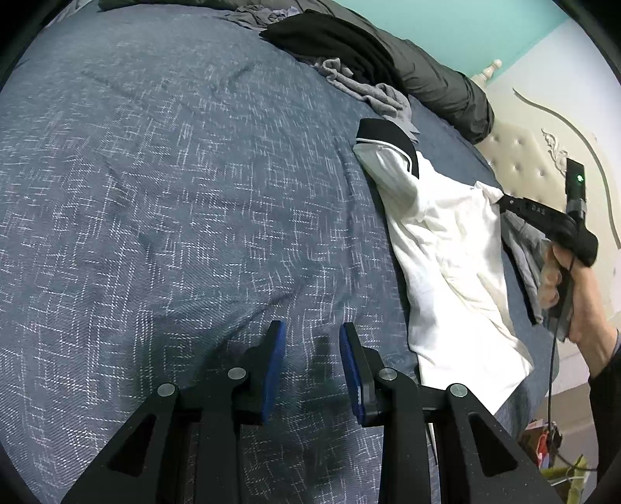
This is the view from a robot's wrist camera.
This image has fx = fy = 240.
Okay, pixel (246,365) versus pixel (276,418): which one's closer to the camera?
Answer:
Pixel (246,365)
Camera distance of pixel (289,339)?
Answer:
Approx. 5.7 in
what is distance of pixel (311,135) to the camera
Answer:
Approx. 9.4 in
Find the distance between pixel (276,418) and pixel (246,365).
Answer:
Approx. 2.4 in
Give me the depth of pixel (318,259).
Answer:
Approx. 7.1 in
